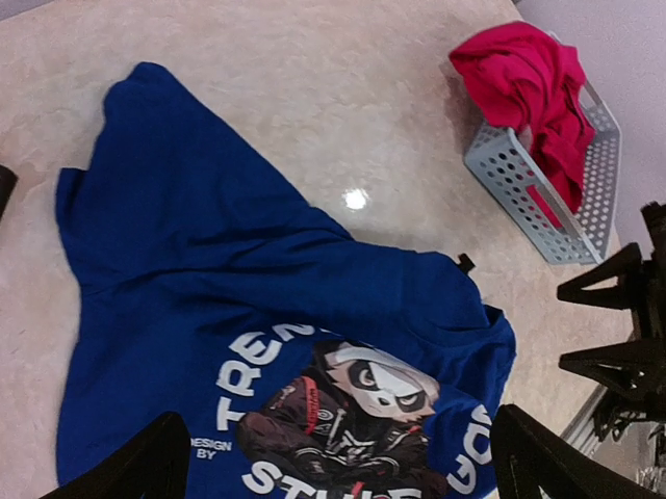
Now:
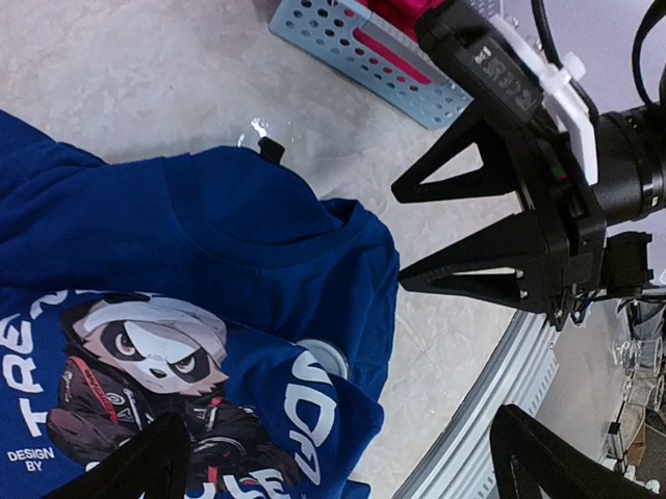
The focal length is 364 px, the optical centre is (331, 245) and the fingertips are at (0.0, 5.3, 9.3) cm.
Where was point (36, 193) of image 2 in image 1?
[304, 247]
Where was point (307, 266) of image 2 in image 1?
[459, 349]
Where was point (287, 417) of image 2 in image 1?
[462, 445]
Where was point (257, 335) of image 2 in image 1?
[454, 389]
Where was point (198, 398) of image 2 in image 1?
[403, 424]
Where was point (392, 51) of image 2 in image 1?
[549, 207]
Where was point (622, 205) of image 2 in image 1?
out of view
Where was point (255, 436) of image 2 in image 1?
[414, 460]
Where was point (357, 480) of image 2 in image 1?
out of view
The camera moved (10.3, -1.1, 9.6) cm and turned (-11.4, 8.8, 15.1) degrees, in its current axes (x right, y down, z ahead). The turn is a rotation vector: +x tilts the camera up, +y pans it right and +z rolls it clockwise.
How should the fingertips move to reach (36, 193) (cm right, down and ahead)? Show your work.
In image 1: (304, 247)
Lens distortion: too large to triangulate
Depth ≈ 15.9 cm
Right of the camera ≈ -16.9 cm
Down from the camera ≈ -3.0 cm
Offset = (right, down, depth) − fingertips = (-16.9, -3.0, 15.9) − (0.0, 5.3, 9.3) = (-16.9, -8.3, 6.6) cm
Between the fingers? no
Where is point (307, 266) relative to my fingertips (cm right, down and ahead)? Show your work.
In image 1: (459, 349)
Lens distortion: too large to triangulate
Depth ≈ 26.1 cm
Right of the camera = (x − centre x) × depth / focal length = (307 − 331) × 26.1 / 364 = -1.7 cm
Down from the camera = (y − centre y) × depth / focal length = (266 − 245) × 26.1 / 364 = 1.5 cm
Offset = (right, down, depth) − fingertips = (-1.7, 1.5, 26.1) − (0.0, 5.3, 9.3) = (-1.7, -3.8, 16.8) cm
Between the fingers? no
